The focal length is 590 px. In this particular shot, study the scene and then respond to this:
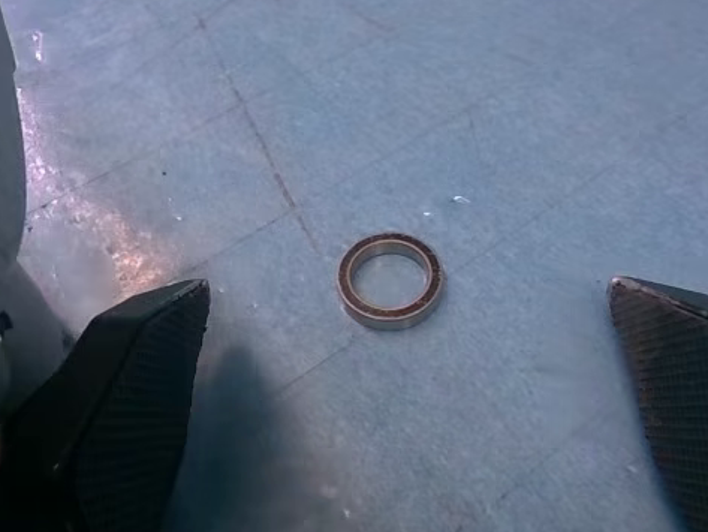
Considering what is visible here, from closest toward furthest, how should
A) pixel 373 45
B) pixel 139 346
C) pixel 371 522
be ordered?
pixel 139 346 < pixel 371 522 < pixel 373 45

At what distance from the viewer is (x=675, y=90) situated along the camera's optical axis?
14.9 cm

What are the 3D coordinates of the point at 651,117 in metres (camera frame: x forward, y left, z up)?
(0.144, -0.073, 0.037)

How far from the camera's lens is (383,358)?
4.30 inches

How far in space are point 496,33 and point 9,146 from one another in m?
0.139

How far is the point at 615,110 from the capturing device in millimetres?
146

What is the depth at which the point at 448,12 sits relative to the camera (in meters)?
0.174

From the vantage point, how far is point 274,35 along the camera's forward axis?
0.171m

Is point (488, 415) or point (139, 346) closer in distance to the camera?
point (139, 346)

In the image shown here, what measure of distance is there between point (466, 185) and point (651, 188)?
41 mm

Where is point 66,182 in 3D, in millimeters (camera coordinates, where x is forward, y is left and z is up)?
(141, 70, 20)

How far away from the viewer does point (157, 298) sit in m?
0.085

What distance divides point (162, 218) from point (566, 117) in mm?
100

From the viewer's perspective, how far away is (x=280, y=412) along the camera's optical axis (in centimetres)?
10.4

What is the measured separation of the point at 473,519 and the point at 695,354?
0.041 meters

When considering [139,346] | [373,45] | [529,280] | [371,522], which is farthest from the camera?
[373,45]

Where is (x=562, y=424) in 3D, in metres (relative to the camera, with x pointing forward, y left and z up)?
(0.100, -0.035, -0.026)

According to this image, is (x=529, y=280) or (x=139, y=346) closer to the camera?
(x=139, y=346)

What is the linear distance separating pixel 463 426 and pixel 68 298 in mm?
82

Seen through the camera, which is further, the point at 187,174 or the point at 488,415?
the point at 187,174

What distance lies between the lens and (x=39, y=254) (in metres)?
0.128

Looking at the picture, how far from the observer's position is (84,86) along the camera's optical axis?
6.39 inches
